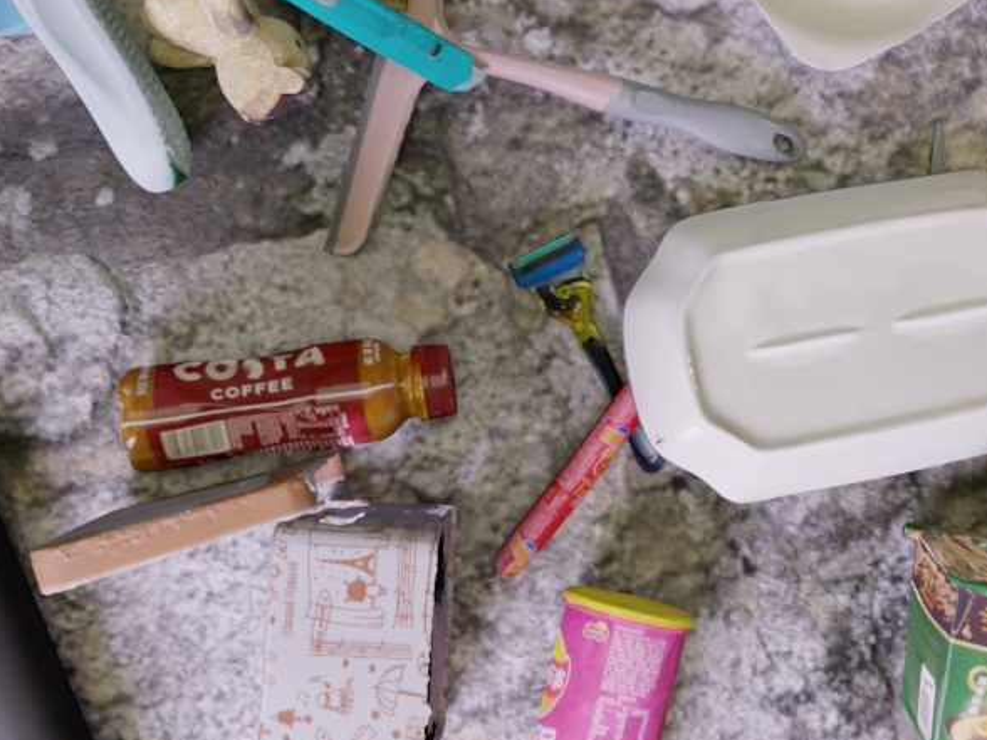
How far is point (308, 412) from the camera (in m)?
0.800
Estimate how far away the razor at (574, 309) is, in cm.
85.5
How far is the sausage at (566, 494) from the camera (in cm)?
84.3
